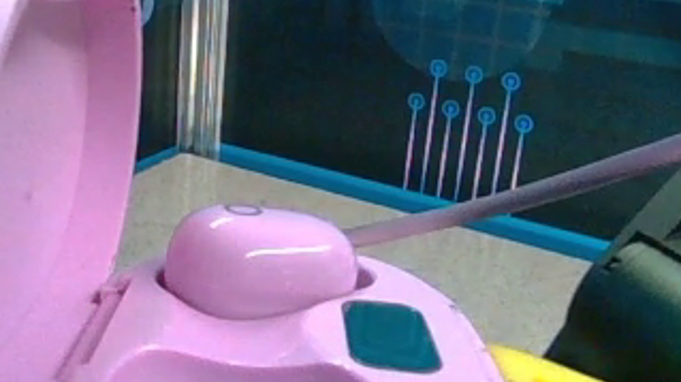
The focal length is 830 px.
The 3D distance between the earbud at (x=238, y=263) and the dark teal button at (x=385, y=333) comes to 1.5 cm.
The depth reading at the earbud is 8.1 cm.
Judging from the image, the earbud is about 2.0 cm long.
